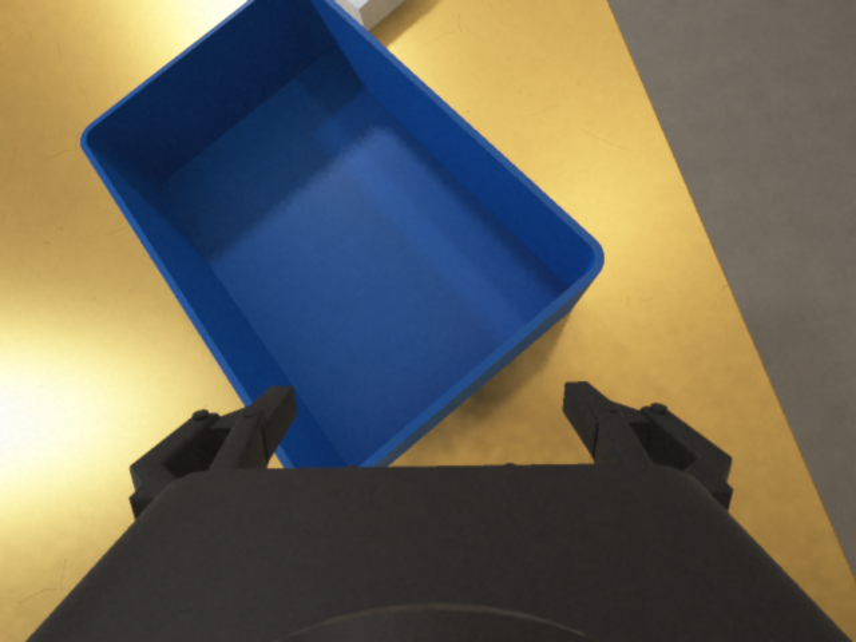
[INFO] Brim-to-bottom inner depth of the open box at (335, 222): 60 millimeters
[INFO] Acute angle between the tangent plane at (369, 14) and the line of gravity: 0°
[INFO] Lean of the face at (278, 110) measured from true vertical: 90°
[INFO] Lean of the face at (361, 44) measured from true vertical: 1°
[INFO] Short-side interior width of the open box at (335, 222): 173 millimeters
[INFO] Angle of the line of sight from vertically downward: 16°
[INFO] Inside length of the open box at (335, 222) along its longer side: 273 millimeters
